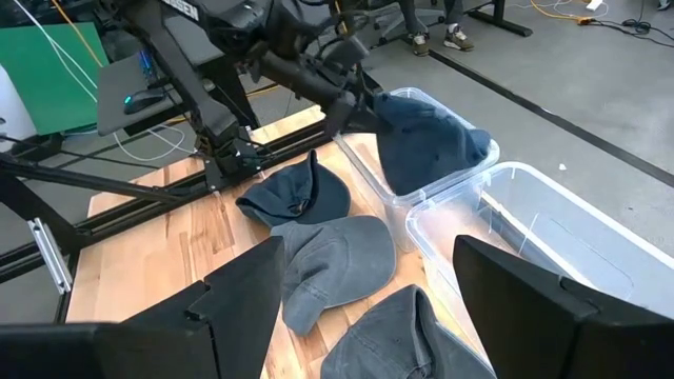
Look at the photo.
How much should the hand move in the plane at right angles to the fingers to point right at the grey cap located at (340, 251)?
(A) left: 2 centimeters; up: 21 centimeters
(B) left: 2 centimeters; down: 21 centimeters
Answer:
B
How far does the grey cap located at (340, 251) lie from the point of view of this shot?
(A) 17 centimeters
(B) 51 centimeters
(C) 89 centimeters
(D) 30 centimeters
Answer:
B
